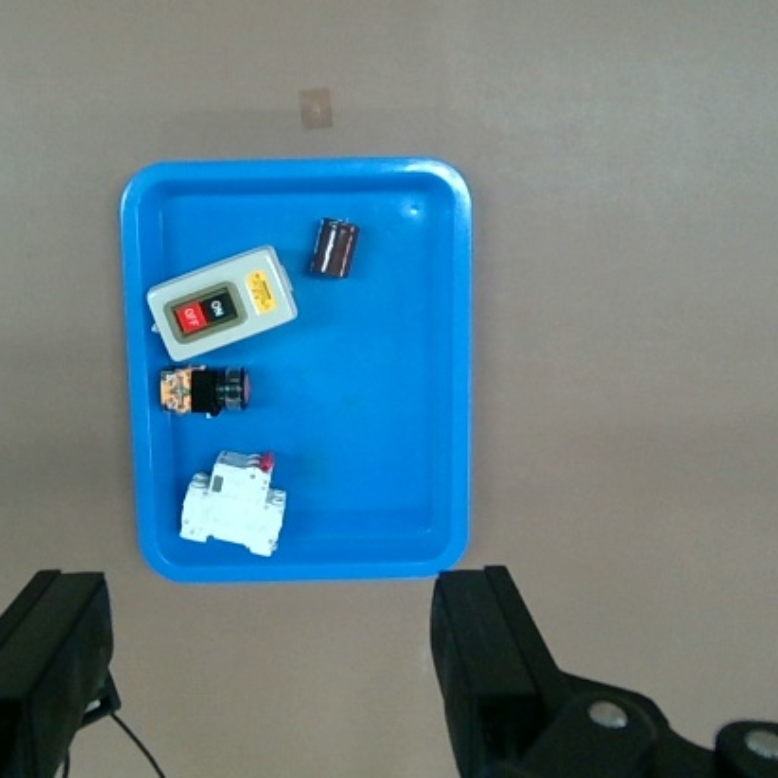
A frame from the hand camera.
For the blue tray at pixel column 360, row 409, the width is 26.2cm.
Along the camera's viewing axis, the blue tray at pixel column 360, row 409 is 60.1cm out.
